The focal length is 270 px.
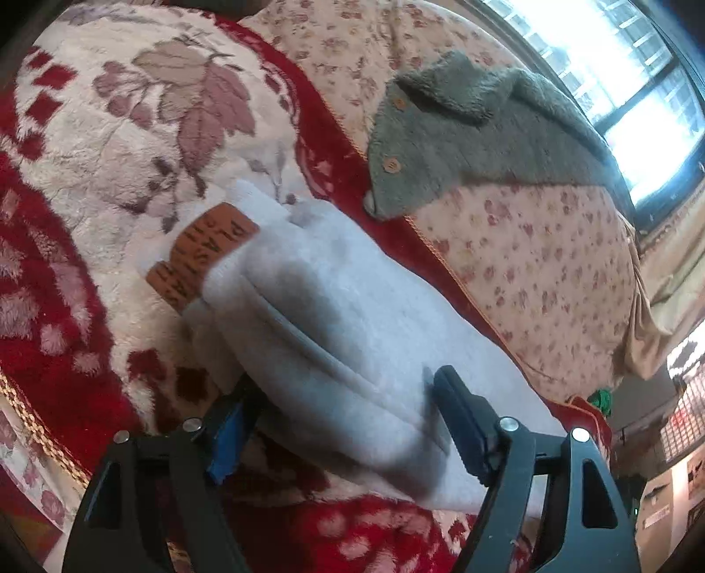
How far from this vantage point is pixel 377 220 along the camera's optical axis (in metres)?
0.416

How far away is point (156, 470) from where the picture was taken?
0.180ft

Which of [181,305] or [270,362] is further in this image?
[181,305]

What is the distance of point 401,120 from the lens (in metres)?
0.386

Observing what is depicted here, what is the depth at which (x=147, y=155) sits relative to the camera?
0.129 metres

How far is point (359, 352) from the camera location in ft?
0.311

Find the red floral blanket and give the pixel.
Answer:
[66,309]

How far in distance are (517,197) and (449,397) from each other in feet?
1.743

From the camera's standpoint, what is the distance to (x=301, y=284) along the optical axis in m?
0.092

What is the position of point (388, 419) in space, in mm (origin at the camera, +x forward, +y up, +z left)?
(94, -46, -14)

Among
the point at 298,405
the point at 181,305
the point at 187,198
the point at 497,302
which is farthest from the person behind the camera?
the point at 497,302

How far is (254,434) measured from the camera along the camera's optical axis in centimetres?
12.5

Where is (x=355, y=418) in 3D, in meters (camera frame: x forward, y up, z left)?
(0.090, -0.044, -0.002)

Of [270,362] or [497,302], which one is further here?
[497,302]

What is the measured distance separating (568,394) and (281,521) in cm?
89.4

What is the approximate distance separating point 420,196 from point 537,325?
1.368 feet

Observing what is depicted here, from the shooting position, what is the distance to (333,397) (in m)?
0.090

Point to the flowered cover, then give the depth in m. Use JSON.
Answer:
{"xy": [529, 247], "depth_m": 0.482}

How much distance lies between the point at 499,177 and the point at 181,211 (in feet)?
1.640
